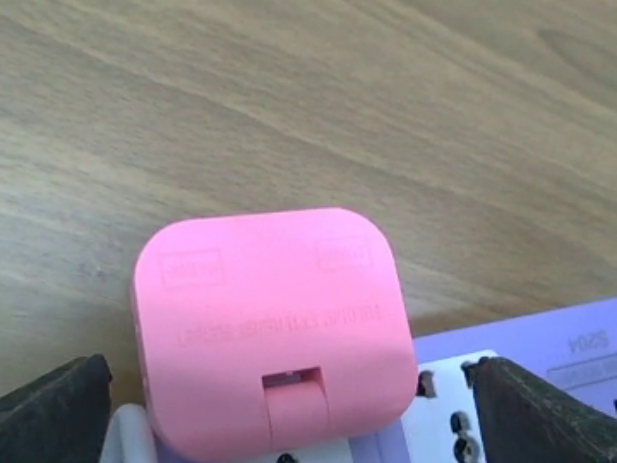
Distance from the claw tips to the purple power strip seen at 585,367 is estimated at 10 centimetres.
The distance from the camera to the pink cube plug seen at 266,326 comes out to 16 centimetres.
